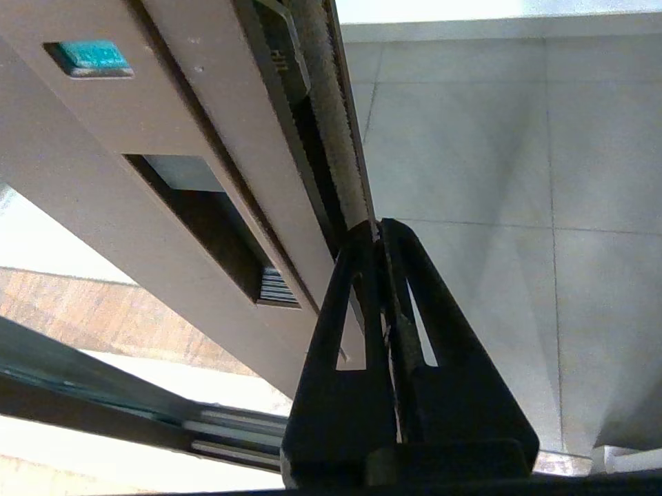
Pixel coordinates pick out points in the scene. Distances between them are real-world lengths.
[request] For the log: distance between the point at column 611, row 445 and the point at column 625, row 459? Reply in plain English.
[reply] distance from the point at column 611, row 445 to the point at column 625, row 459 is roughly 7.7 cm
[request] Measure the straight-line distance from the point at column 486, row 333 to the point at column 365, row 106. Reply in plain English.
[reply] The 3D distance between the point at column 486, row 333 and the point at column 365, row 106 comes to 88.0 cm.
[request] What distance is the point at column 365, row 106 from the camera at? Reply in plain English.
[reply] The point at column 365, row 106 is at a depth of 154.3 cm.
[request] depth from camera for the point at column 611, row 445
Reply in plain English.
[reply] Relative to the camera, the point at column 611, row 445 sits at a depth of 94.2 cm.
